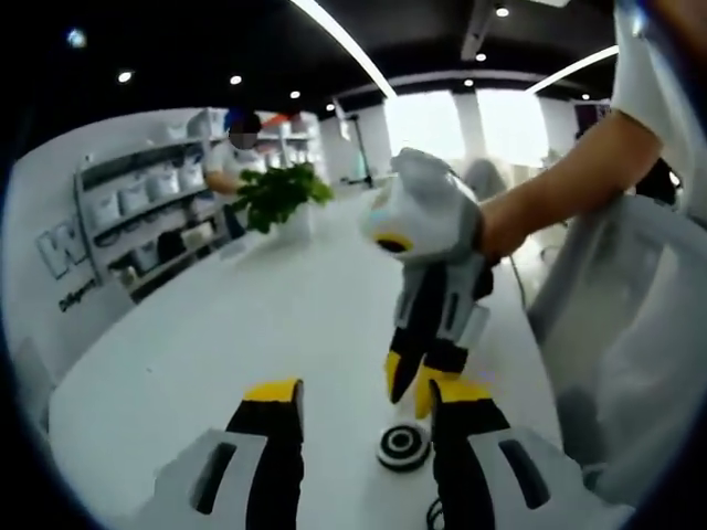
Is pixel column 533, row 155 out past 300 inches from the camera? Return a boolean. false
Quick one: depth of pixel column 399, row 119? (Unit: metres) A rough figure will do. ~4.27 metres
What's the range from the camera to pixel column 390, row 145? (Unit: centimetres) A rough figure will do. ~454 centimetres
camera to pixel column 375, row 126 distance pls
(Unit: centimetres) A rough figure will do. ~448 centimetres
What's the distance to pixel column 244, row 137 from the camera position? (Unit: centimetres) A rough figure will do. ~119 centimetres
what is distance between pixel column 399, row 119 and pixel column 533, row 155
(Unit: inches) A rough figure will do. ~120 inches
